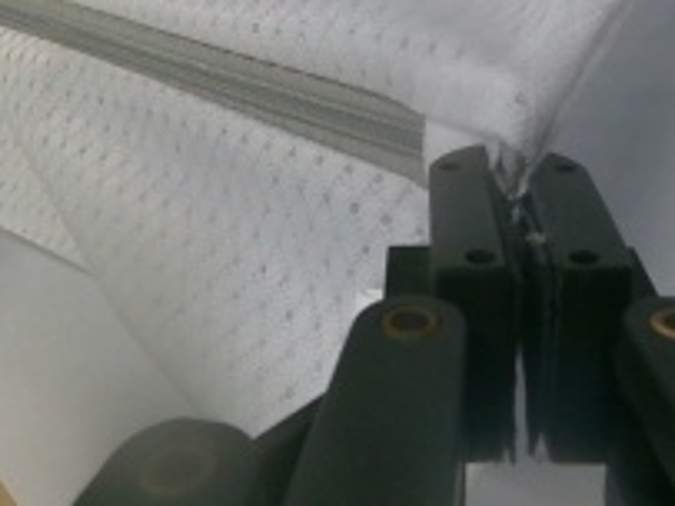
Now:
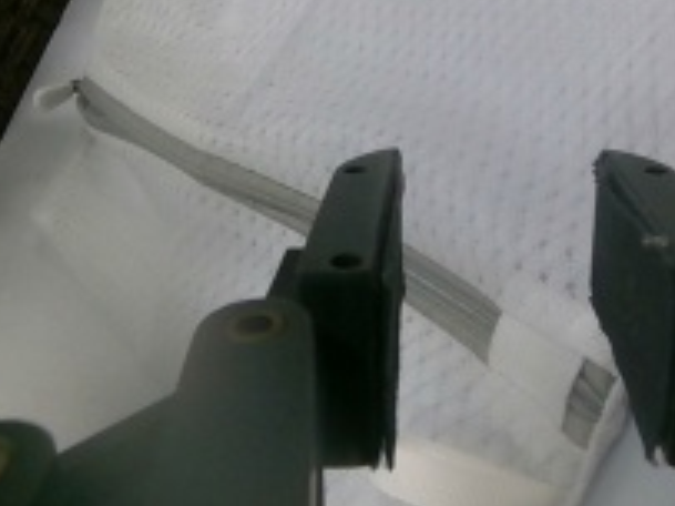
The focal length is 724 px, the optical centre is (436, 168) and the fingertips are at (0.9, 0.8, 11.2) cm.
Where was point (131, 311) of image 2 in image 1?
[89, 258]
